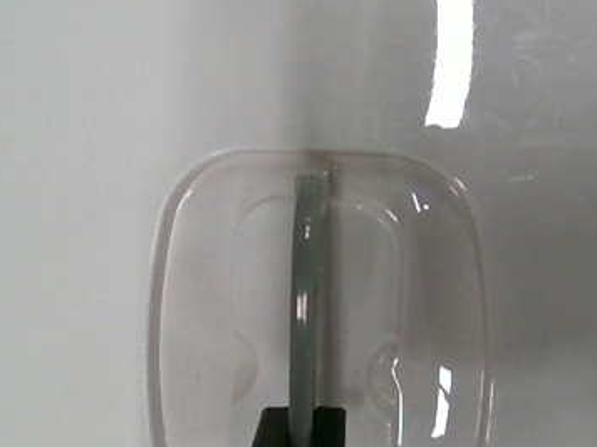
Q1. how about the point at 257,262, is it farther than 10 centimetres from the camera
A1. Yes

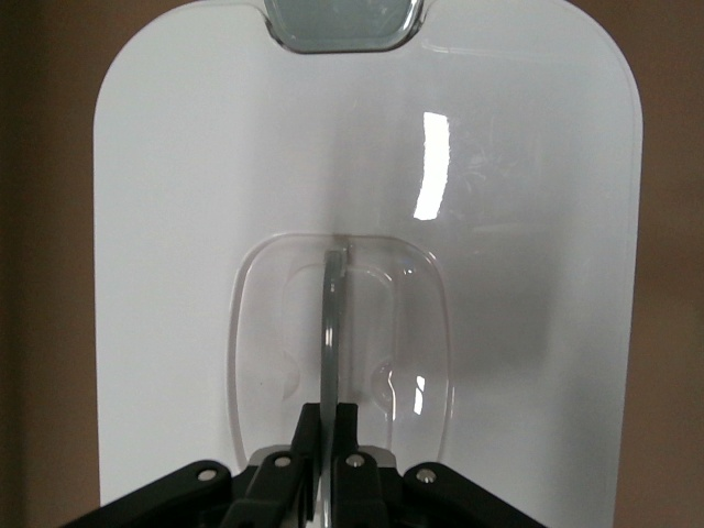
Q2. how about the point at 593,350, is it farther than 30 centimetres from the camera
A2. No

